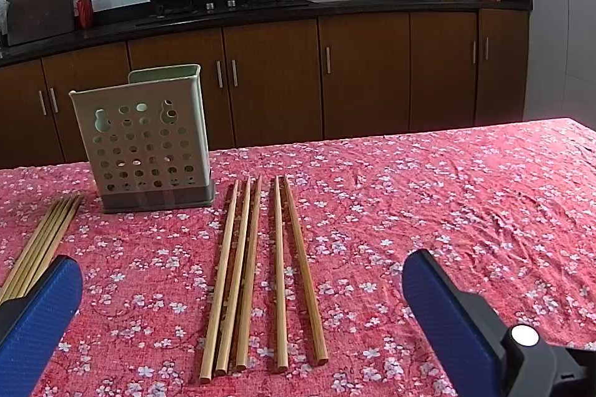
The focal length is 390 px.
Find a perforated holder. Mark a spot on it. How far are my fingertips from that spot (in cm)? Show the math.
Where the fingertips would meet: pixel (246, 252), depth ≈ 12.9 cm
Perforated holder: pixel (144, 127), depth ≈ 37.4 cm
Forward = object depth - fingertip depth = 37.4 - 12.9 = 24.5 cm
Right of the fingertips ≈ -9.9 cm
Down from the fingertips ≈ -5.5 cm
Straight-line distance = sqrt(forward^2 + right^2 + down^2) = sqrt(24.5^2 + (-9.9)^2 + (-5.5)^2) = 27.0 cm
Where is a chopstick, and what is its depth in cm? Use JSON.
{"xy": [228, 226], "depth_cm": 36.2}
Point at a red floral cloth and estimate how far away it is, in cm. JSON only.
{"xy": [543, 203], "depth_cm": 32.4}
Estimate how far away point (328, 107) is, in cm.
158.3
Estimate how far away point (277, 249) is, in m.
0.322
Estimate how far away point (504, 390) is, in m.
0.051
